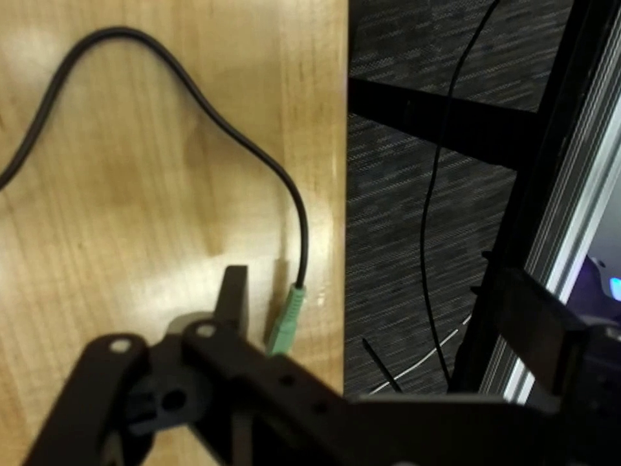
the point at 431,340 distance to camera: 1636 mm
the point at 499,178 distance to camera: 1463 mm
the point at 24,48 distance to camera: 134 mm
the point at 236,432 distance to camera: 95 mm
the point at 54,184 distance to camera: 150 mm
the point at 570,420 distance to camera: 81 mm
